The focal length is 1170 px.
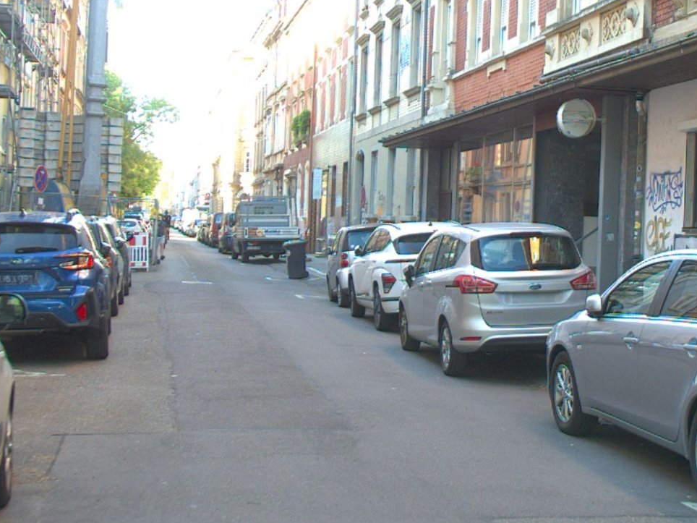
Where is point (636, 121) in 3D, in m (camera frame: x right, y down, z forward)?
(4.36, -2.03, 17.39)

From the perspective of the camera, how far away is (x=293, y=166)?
202 feet

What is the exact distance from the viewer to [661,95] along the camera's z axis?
16.6m

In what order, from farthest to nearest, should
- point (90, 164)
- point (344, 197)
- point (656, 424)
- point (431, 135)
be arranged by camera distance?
1. point (344, 197)
2. point (90, 164)
3. point (431, 135)
4. point (656, 424)

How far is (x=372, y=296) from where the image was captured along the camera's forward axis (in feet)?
60.9

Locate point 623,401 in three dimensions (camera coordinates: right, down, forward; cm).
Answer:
(193, 94, 812)

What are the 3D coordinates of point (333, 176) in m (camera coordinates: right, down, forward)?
(-0.61, -3.36, 48.66)

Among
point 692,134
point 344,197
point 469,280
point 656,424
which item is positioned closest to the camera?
point 656,424

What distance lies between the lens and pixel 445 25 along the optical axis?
3035cm

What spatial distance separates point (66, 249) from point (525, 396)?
5034mm

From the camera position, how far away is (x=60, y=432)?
8.76 meters

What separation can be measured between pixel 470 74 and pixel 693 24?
1194 cm

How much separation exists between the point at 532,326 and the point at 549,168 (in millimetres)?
9281

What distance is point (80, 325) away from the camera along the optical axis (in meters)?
12.4

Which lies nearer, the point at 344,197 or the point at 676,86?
the point at 676,86

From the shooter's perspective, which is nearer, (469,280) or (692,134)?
(469,280)

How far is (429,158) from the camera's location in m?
31.1

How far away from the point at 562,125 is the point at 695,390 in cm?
1100

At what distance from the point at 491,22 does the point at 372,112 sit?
14.0 metres

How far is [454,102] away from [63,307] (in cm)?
1776

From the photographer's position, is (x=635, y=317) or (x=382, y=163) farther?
(x=382, y=163)

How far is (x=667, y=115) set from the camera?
1641 centimetres

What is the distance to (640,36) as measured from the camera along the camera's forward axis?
17.1m
